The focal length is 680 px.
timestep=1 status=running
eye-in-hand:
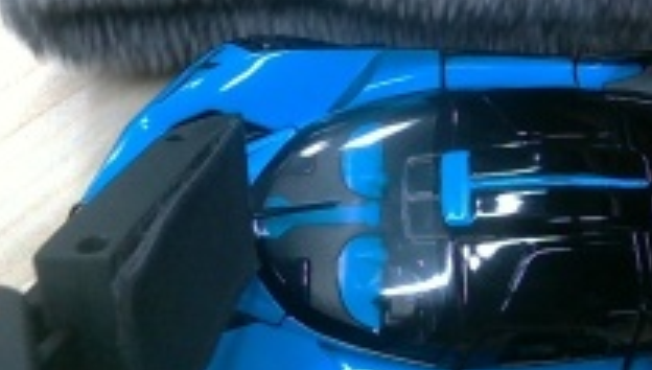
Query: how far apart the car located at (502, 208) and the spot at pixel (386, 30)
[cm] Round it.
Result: From the car located at (502, 208) to the spot at pixel (386, 30) it is 5 cm.
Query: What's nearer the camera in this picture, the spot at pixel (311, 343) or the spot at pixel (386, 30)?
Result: Of the spot at pixel (311, 343) and the spot at pixel (386, 30), the shallower in depth is the spot at pixel (311, 343).
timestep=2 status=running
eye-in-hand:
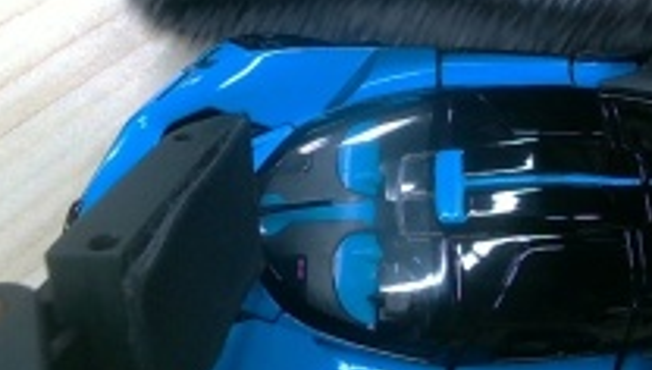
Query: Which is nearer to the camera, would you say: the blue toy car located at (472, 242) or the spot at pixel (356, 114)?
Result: Looking at the blue toy car located at (472, 242) and the spot at pixel (356, 114), what sits nearer the lens is the blue toy car located at (472, 242).
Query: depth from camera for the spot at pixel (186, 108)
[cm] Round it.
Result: As far as I can tell, the spot at pixel (186, 108) is 11 cm from the camera.
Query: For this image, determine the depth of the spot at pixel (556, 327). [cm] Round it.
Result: From the viewpoint of this photo, the spot at pixel (556, 327) is 8 cm away.
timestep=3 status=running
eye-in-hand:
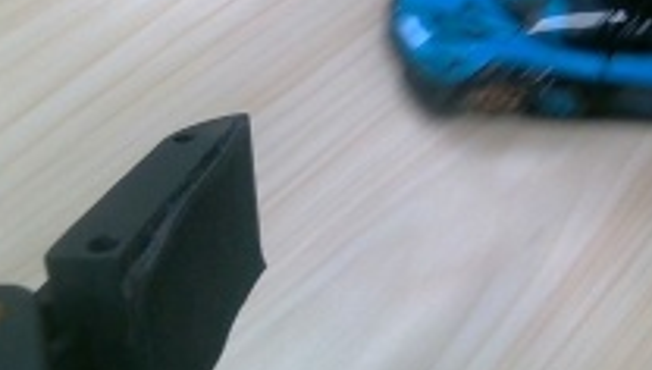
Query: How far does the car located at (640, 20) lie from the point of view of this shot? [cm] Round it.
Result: The z-distance from the camera to the car located at (640, 20) is 17 cm.
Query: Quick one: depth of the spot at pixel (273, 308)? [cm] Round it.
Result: The distance from the camera to the spot at pixel (273, 308) is 19 cm.
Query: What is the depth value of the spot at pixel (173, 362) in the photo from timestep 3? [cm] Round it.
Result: The spot at pixel (173, 362) in the photo from timestep 3 has a depth from the camera of 7 cm.
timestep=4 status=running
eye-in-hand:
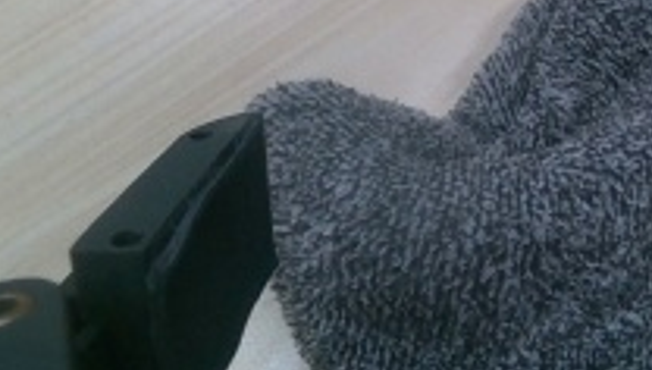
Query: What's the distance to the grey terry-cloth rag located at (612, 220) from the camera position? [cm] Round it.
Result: The distance from the camera to the grey terry-cloth rag located at (612, 220) is 14 cm.
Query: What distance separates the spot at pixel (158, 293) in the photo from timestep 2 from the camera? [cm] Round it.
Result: As far as I can tell, the spot at pixel (158, 293) in the photo from timestep 2 is 7 cm from the camera.
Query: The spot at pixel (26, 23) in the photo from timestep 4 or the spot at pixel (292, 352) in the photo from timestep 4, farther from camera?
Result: Comparing the spot at pixel (26, 23) in the photo from timestep 4 with the spot at pixel (292, 352) in the photo from timestep 4, the object at greater depth is the spot at pixel (26, 23) in the photo from timestep 4.
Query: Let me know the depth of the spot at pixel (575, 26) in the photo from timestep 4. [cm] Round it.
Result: The spot at pixel (575, 26) in the photo from timestep 4 lies at roughly 18 cm from the camera.
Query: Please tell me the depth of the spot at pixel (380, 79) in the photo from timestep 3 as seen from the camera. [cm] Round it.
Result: The estimated depth of the spot at pixel (380, 79) in the photo from timestep 3 from the camera is 21 cm.
